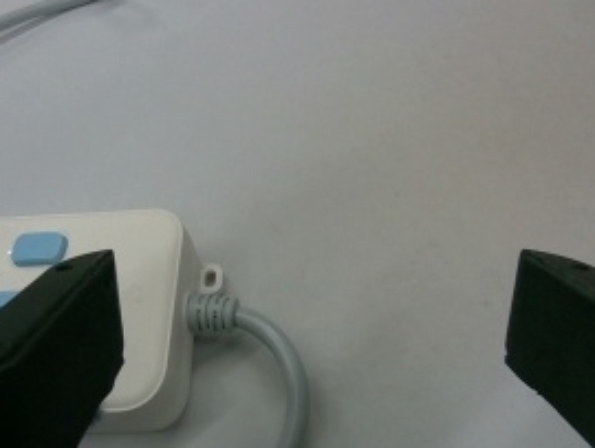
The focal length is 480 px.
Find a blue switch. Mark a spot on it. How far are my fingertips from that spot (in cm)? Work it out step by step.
Where the fingertips would meet: at (318, 272), depth ≈ 11.4 cm
Blue switch: at (38, 248), depth ≈ 16.4 cm
Forward = object depth − fingertip depth = 16.4 − 11.4 = 5.0 cm
Right of the fingertips ≈ -9.2 cm
Down from the fingertips ≈ -0.5 cm
Straight-line distance = √(forward² + right² + down²) = √(5.0² + (-9.2)² + (-0.5)²) = 10.5 cm
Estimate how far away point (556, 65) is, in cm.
23.9
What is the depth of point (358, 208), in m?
0.201
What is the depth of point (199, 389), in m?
0.166
